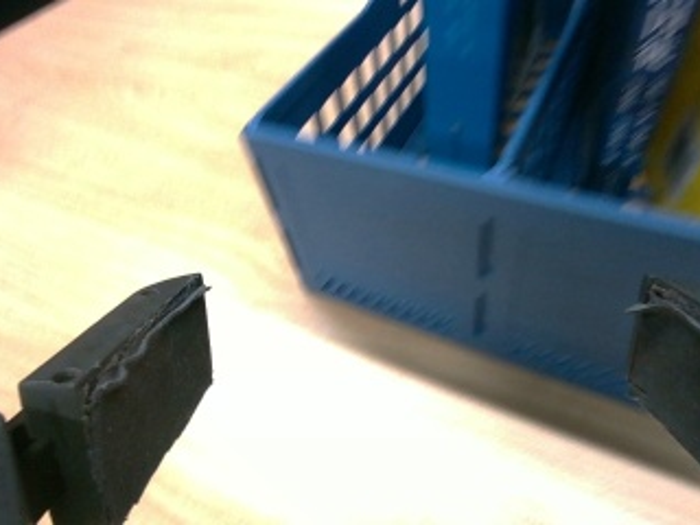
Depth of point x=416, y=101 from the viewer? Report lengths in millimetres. It's about 253 mm away.
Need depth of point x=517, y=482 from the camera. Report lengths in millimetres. Roughly 155 mm from the viewpoint.
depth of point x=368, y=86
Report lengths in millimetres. Looks like 212 mm.
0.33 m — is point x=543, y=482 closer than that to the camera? Yes.
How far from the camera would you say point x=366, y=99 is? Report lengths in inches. 8.5 in or so.
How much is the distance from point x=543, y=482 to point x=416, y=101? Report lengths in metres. Close to 0.190 m.
